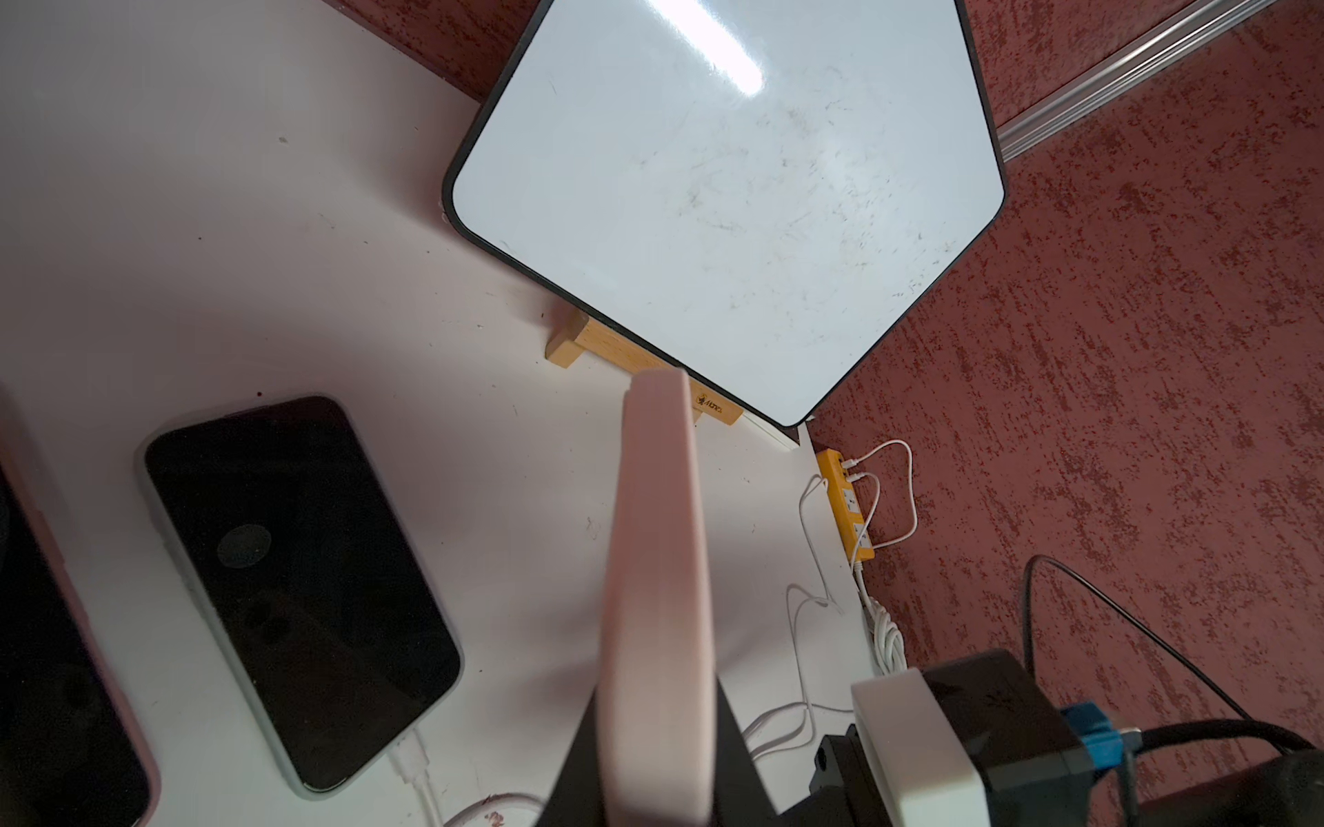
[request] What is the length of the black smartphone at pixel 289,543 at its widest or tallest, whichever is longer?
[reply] 149 mm
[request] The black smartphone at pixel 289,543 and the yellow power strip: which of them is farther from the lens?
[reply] The yellow power strip
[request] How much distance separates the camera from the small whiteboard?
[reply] 329 mm
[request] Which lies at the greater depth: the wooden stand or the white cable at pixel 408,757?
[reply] The wooden stand
